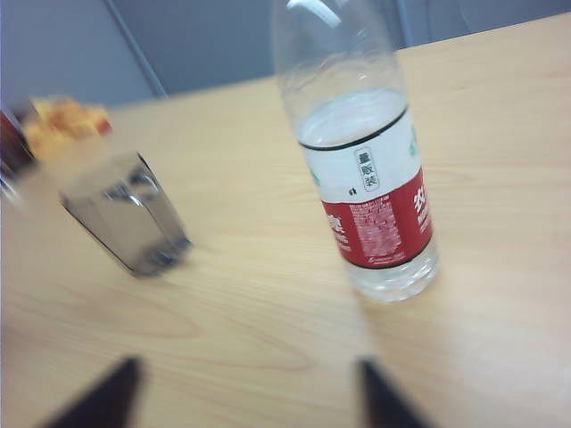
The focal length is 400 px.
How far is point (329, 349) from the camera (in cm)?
26.4
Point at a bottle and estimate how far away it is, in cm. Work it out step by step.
Location: (342, 88)
Edge pixels: (305, 158), (414, 131)
Size in pixels = sqrt((414 - 305)**2 + (158 - 131)**2) = 112 px
Real size ~ 6.1 cm
Depth = focal length * real size / size in pixels = 400 * 6.1 / 112 = 21.8 cm
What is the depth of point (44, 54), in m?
2.100
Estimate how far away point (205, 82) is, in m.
2.436
